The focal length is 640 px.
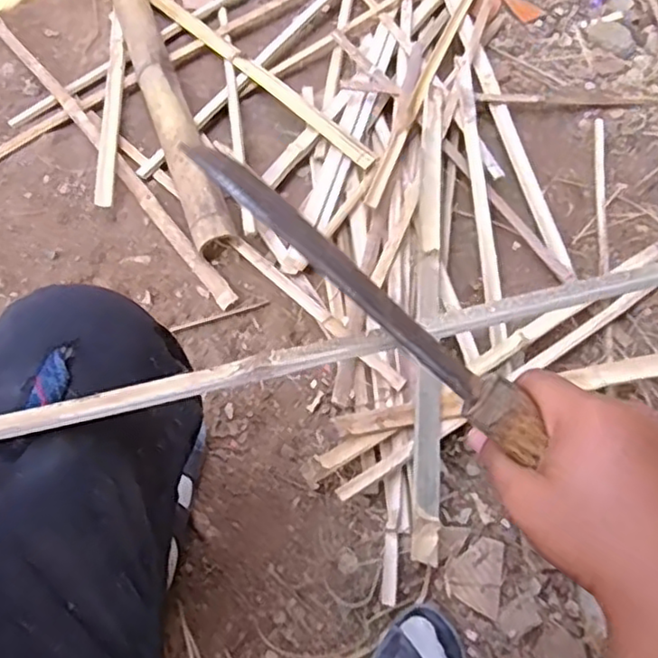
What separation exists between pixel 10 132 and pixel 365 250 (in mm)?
690

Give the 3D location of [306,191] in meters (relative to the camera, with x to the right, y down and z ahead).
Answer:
(-0.039, -0.232, 1.058)

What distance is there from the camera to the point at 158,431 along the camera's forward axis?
1.456 feet

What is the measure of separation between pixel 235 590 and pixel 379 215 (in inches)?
22.17

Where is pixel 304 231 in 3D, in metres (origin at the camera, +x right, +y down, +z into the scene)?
(-0.015, -0.057, 0.367)

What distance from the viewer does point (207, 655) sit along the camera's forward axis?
2.471 ft

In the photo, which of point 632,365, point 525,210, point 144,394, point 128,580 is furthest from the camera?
point 525,210

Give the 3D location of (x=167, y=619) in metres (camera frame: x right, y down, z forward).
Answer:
(-0.189, 0.333, 0.765)

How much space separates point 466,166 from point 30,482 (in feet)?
2.85

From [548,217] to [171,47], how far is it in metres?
0.79

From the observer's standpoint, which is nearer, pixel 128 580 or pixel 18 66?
pixel 128 580

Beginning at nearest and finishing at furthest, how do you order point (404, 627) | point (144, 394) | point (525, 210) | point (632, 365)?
point (144, 394)
point (404, 627)
point (632, 365)
point (525, 210)

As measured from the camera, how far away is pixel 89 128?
3.517ft

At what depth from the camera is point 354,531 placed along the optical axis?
2.653 feet

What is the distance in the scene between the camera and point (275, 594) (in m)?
0.79

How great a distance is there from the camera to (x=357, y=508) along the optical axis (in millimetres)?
824

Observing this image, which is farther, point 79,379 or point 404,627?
point 404,627

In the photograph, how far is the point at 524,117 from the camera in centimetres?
120.8

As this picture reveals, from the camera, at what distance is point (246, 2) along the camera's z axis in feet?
4.29

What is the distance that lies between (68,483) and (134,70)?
3.189ft

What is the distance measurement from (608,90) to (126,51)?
0.92 m

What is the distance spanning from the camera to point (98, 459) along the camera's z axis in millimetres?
404

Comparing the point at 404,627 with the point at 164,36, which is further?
the point at 164,36
